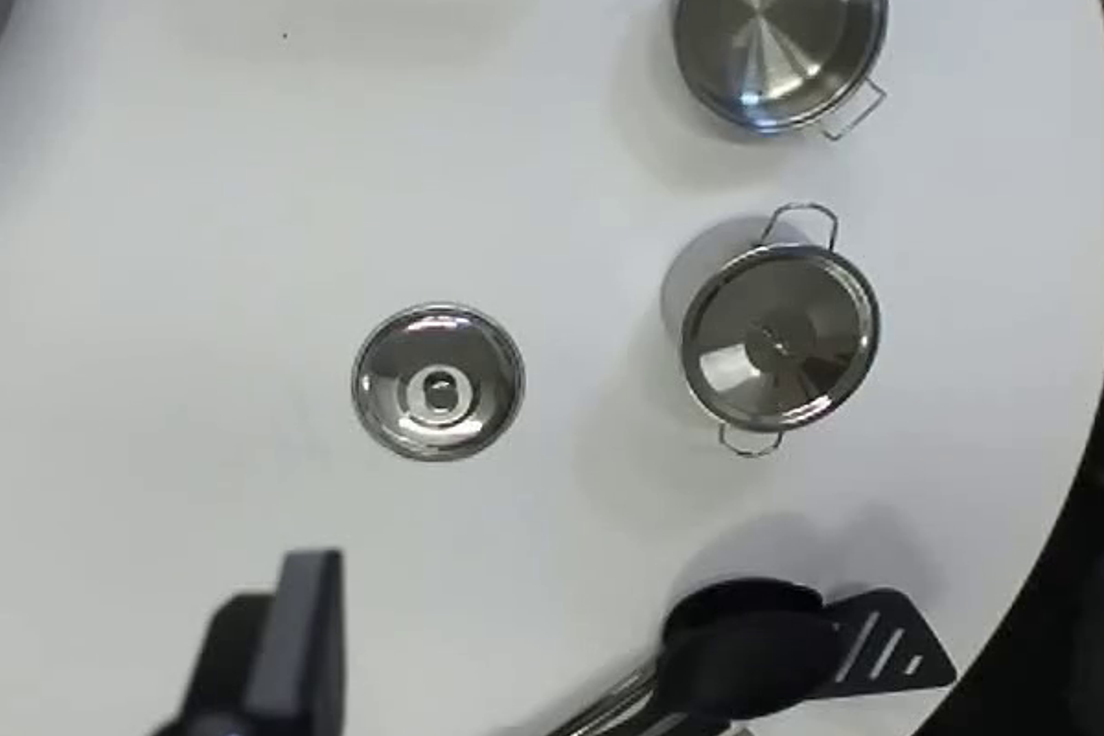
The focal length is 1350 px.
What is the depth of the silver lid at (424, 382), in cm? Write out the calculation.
Real size ≈ 9.1 cm
Edge pixels: (354, 382), (523, 382)
Apparent size = 523 − 354 = 169 px
Depth = focal length × real size / apparent size = 1350 × 9.1 / 169 = 72.7 cm
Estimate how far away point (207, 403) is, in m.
0.73
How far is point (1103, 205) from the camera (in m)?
0.71
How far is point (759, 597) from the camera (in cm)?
78.3
